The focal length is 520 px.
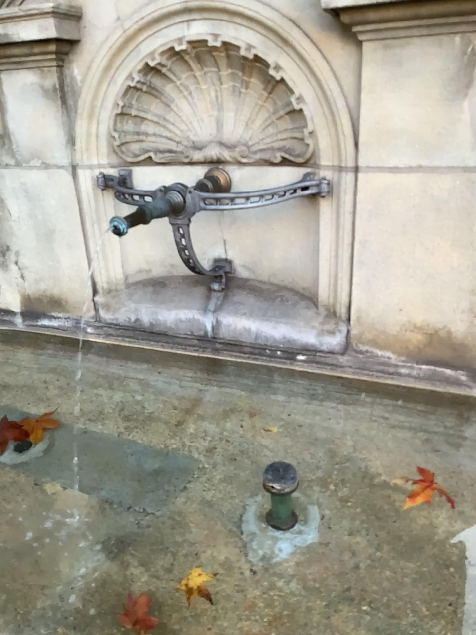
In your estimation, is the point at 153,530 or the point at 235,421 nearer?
the point at 153,530

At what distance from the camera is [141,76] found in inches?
61.6

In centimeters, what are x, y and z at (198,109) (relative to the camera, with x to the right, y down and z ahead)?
(-12, -62, 161)

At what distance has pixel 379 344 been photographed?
5.07 feet

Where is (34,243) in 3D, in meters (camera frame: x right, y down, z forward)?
(-0.74, -0.25, 1.90)

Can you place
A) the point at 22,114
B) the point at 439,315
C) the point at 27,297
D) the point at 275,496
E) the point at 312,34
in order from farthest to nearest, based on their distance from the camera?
the point at 27,297
the point at 22,114
the point at 439,315
the point at 312,34
the point at 275,496

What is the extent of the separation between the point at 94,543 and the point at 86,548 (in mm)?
17

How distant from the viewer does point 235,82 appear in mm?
1508

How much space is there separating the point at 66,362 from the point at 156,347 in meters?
0.45

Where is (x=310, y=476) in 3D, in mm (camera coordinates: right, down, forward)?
(189, 430, 1343)

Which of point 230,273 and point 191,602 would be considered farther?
point 230,273

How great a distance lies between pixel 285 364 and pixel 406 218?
0.61m

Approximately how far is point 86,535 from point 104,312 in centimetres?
95

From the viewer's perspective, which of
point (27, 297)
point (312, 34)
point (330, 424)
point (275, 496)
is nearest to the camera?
point (275, 496)

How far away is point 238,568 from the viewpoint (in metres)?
1.03

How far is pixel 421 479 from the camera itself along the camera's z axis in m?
1.19

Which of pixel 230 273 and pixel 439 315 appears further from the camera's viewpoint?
pixel 230 273

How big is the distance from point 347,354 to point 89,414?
1022 millimetres

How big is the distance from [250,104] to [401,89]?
0.45 m

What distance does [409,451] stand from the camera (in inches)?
54.6

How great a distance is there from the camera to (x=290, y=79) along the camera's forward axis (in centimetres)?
140

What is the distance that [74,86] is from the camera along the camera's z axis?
1611mm

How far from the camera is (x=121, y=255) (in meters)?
1.85
